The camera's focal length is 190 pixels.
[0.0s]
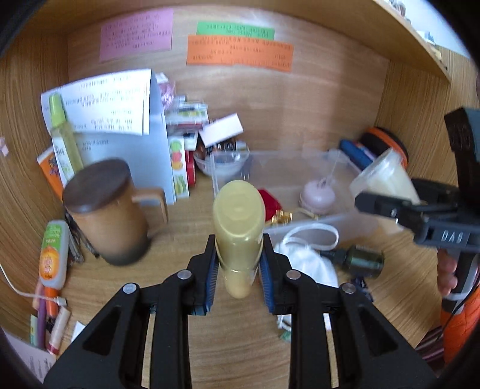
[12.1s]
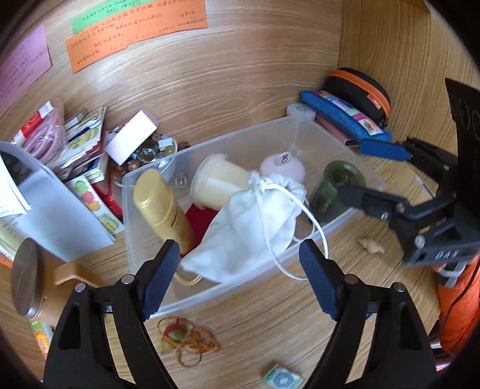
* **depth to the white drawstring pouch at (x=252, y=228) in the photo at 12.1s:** 12.1 centimetres.
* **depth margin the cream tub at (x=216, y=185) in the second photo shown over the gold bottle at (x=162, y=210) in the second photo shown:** 5.6 centimetres.
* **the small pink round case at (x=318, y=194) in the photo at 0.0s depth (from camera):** 28.1 centimetres.
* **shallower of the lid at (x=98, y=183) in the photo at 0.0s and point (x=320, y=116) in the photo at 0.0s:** The lid at (x=98, y=183) in the photo at 0.0s.
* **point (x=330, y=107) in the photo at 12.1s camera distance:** 29.3 centimetres.
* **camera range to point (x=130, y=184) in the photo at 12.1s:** 18.8 centimetres.
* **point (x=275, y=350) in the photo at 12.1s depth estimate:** 13.2 centimetres.
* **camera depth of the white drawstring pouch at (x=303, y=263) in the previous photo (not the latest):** 16.6 centimetres.
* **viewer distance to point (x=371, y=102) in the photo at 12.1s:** 24.4 centimetres.
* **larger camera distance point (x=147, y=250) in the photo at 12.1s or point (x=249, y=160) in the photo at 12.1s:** Point (x=249, y=160) in the photo at 12.1s.
